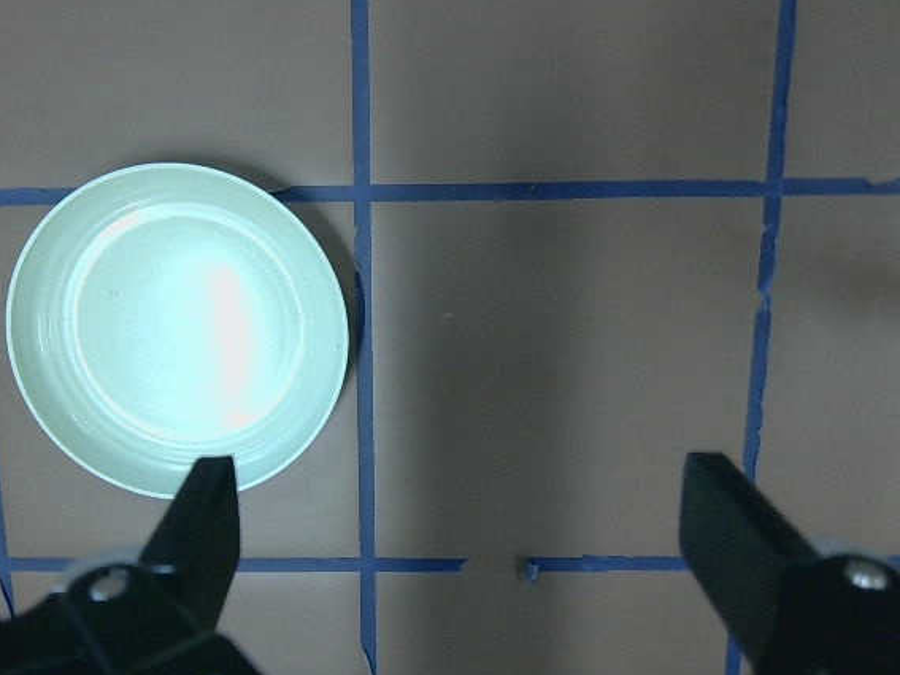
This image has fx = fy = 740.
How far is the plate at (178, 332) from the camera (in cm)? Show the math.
Actual span ~ 19.6 cm
Edge pixels: (8, 347), (345, 310)
Apparent span = sqrt((345 - 8)**2 + (347 - 310)**2) = 339 px
Depth = focal length * actual span / apparent span = 740 * 19.6 / 339 = 42.8 cm
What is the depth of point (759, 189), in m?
0.43
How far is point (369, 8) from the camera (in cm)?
41.3
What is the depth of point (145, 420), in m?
0.45
